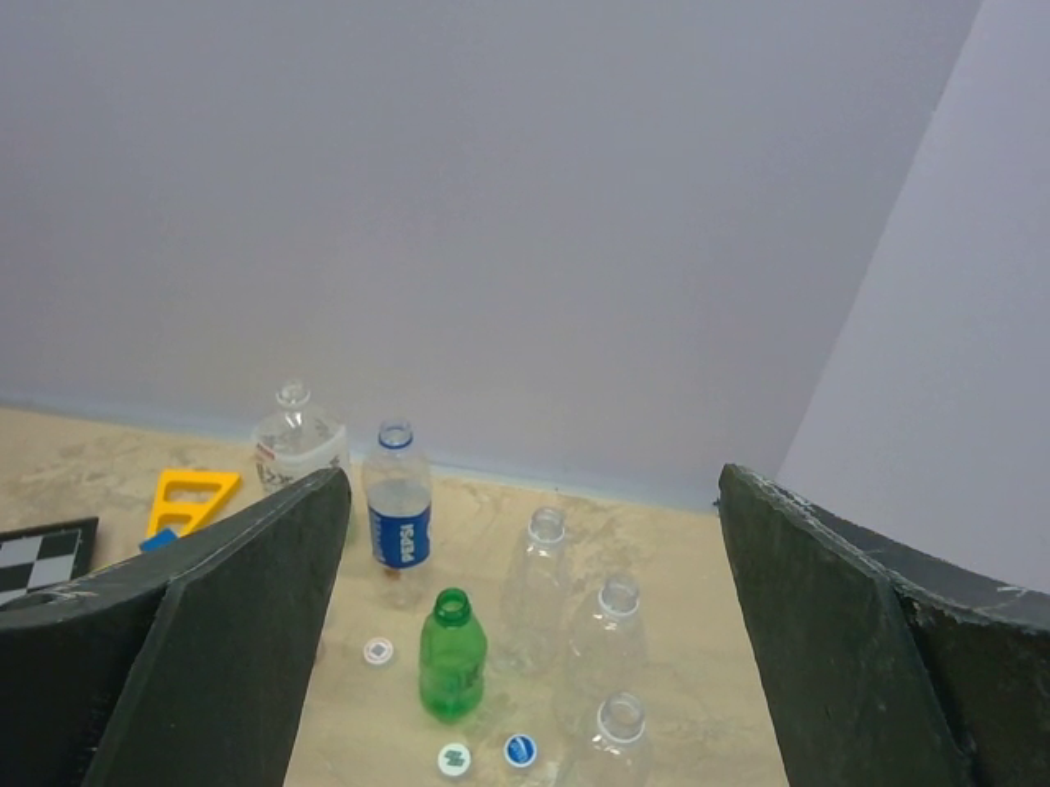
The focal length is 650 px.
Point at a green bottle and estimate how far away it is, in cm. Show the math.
Location: (453, 646)
Edges: (420, 653), (484, 656)
Size in pixels = √((484 − 420)² + (656 − 653)²) = 64 px
Real size ≈ 5.5 cm
Depth = focal length × real size ÷ size in pixels = 650 × 5.5 ÷ 64 = 55.9 cm
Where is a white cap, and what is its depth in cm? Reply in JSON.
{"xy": [453, 758], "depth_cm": 56.9}
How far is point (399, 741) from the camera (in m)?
0.585
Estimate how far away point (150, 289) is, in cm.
78.4
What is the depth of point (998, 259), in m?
0.474
